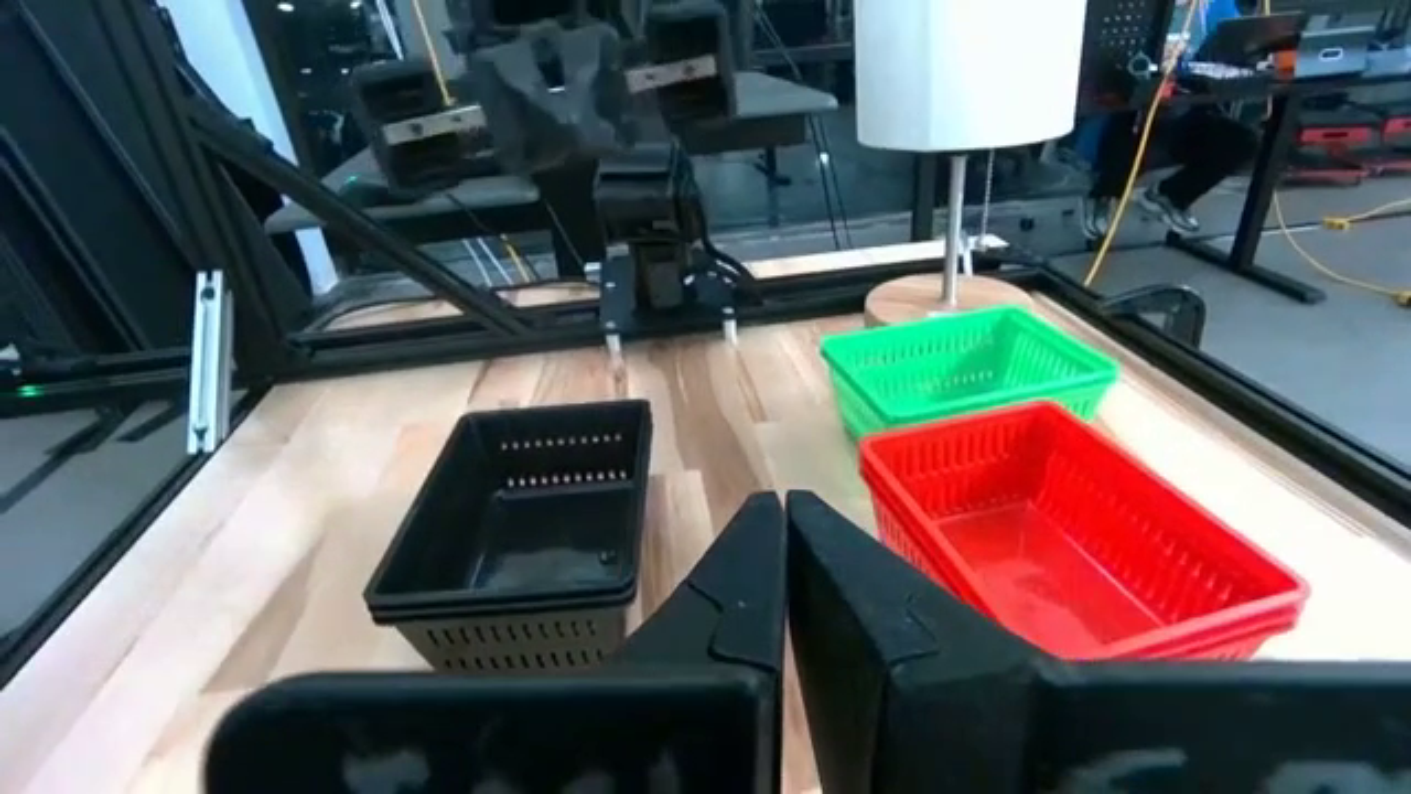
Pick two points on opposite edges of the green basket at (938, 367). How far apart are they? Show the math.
Physical size ≈ 15.8 cm
Edge pixels: (834, 380), (1106, 357)
Apparent size = √((1106 − 834)² + (380 − 357)²) = 273 px
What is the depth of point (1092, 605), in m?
0.33
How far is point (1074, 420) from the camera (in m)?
0.36
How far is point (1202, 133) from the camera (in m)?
2.85
